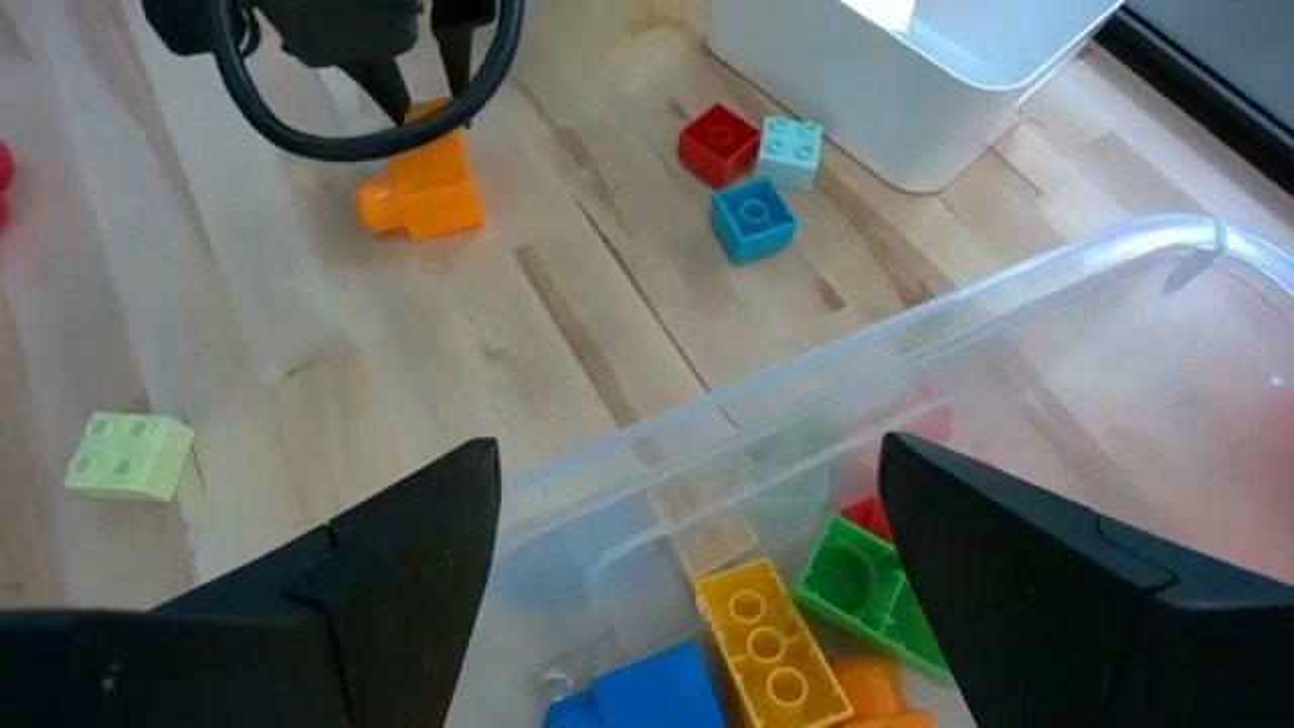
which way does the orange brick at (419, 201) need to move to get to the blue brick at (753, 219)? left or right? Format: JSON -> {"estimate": "right"}
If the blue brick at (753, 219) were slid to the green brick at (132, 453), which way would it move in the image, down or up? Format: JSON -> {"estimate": "down"}
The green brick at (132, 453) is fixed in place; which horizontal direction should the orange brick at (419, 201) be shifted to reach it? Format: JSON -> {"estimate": "left"}
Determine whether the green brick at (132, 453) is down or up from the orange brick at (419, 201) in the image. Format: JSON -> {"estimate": "down"}
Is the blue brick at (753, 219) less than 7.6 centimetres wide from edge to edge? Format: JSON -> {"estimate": true}
